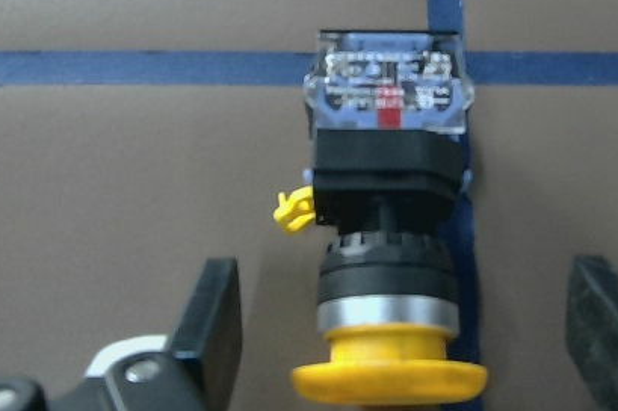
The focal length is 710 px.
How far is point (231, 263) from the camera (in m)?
0.15
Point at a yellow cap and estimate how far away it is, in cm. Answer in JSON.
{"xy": [383, 363], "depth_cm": 12.8}
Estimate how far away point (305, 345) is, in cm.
16.0
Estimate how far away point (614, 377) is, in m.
0.13
